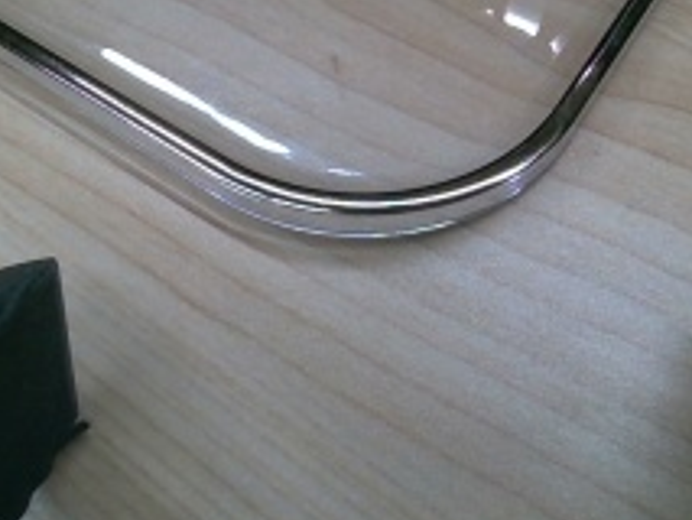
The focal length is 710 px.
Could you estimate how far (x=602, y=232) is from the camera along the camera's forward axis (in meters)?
0.132

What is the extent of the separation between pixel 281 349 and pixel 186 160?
0.040 meters

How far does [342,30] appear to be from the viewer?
5.77 inches

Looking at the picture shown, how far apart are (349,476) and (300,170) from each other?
0.184 ft

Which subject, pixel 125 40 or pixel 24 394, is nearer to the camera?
pixel 24 394

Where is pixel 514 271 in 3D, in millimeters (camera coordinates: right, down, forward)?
(31, 2, 129)

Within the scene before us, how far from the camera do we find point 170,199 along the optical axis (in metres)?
0.134

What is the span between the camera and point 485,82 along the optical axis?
0.142 m

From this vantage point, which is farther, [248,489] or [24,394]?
[248,489]

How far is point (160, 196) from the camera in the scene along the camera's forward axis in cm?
13.4

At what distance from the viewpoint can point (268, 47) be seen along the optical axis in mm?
145

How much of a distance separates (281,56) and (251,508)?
0.087m

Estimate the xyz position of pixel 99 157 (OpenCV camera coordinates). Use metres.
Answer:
(-0.048, -0.020, 0.137)

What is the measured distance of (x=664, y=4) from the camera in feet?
0.497

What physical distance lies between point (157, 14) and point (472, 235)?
0.267 feet

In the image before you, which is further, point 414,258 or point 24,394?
point 414,258

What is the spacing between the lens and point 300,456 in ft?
0.385

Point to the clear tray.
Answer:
(375, 196)
